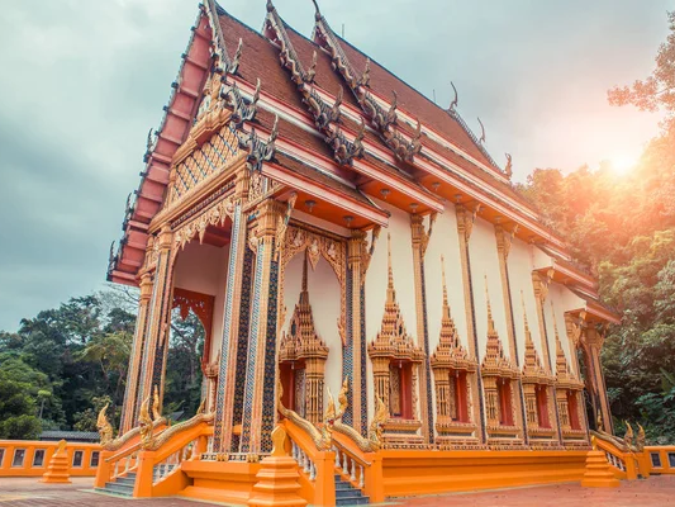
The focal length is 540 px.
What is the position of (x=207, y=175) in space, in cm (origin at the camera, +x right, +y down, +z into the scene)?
(-213, -127, 875)

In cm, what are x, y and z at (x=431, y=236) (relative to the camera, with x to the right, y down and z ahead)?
(168, -31, 959)

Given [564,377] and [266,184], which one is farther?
[564,377]

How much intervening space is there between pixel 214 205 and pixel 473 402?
5315 millimetres

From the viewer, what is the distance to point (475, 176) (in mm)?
11568

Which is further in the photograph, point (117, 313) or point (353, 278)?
point (117, 313)

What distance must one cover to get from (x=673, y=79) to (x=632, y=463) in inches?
313

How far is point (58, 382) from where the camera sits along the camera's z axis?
1188 inches

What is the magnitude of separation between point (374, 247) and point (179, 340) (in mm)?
27928

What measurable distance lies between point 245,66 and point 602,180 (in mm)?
28802

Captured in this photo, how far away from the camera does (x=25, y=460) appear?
10090 mm

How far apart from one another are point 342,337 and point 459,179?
4124 mm

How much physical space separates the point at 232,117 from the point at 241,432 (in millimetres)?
4079

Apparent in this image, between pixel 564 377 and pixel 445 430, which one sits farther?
pixel 564 377

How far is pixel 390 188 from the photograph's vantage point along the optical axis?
830 cm

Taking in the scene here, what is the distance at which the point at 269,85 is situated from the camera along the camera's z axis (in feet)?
28.8

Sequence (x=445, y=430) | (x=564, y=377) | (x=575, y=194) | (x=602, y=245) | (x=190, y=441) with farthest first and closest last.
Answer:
(x=575, y=194), (x=602, y=245), (x=564, y=377), (x=445, y=430), (x=190, y=441)

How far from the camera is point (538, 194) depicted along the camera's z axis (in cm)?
3302

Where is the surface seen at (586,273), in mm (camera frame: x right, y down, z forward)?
(6309, 495, 13502)

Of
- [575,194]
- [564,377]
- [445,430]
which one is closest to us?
[445,430]

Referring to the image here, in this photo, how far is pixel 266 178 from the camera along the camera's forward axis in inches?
271

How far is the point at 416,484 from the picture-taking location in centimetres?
727

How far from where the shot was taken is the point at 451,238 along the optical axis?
10.1 meters
